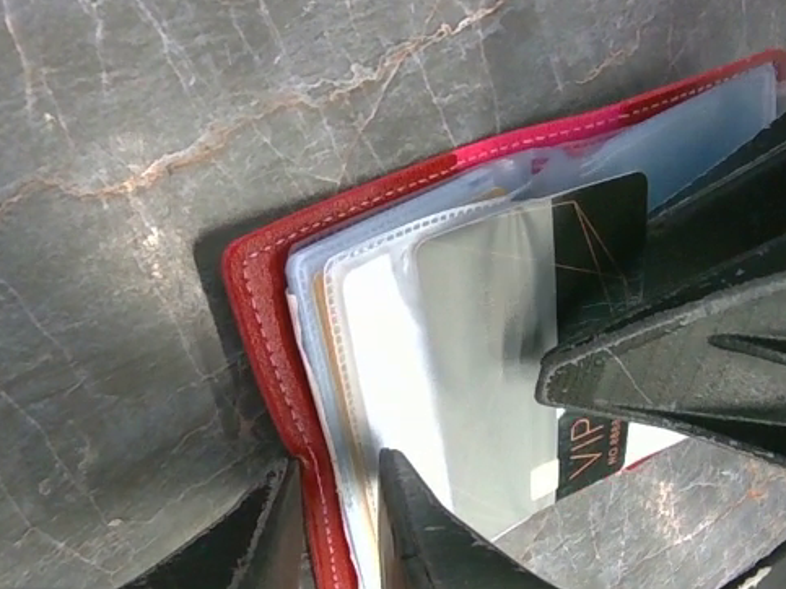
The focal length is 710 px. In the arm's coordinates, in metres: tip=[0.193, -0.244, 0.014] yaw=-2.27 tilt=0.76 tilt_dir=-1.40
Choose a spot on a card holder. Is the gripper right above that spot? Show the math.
Card holder: at (256, 256)
Where the gripper would land: (337, 467)
Error right in the picture ≈ -0.016 m
Error up in the picture ≈ 0.045 m
Picture right, in the arm's axes = (cos(yaw), sin(yaw)) = (cos(-2.27), sin(-2.27)) = (-0.644, -0.765)
Picture up, in the arm's axes = (-sin(yaw), cos(yaw)) = (0.765, -0.644)
Move = error right · picture right + error up · picture up = -0.016 · (-0.644, -0.765) + 0.045 · (0.765, -0.644) = (0.045, -0.017) m
Target = tip + move = (0.193, -0.244) + (0.045, -0.017) = (0.238, -0.261) m
Length of the move = √(0.045² + (-0.017)²) = 0.048 m
Lined up (within 0.02 m)? 0.048 ≥ 0.02, so no
